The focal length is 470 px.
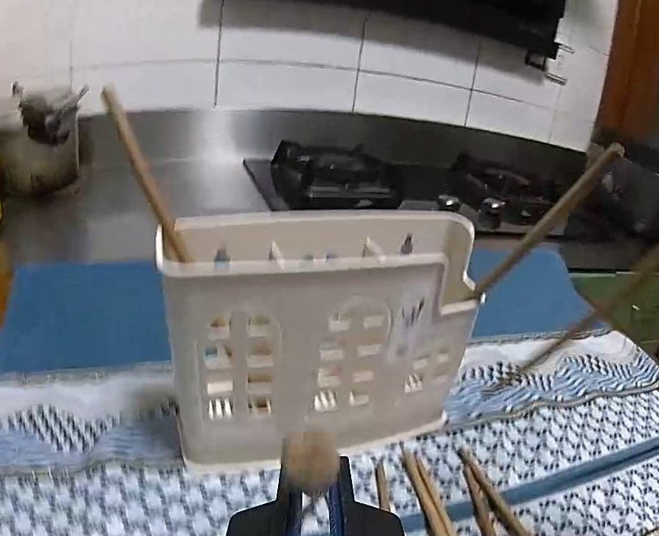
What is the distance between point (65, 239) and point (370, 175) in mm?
539

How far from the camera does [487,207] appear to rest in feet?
2.850

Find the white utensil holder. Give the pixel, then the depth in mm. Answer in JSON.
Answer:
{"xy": [311, 346], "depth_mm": 244}

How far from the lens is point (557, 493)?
0.280 metres

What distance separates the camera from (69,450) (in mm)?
262

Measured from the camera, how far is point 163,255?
0.719 ft

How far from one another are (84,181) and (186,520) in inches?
31.75

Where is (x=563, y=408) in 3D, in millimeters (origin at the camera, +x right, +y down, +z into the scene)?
(205, 114, 359)

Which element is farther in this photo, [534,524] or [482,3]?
[482,3]

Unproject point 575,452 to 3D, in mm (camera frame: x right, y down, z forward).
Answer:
(194, 135, 309)

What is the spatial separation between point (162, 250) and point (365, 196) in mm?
660

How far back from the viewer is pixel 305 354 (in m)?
0.245

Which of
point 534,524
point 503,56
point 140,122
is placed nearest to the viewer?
point 534,524

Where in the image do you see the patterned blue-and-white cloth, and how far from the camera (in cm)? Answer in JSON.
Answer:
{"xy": [97, 515], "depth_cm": 22.1}

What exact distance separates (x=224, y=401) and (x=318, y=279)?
3.48 inches

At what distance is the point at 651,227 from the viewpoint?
0.974 metres

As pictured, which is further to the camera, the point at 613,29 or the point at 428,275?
the point at 613,29

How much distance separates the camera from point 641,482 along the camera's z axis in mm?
290

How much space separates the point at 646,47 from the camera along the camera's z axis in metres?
1.114
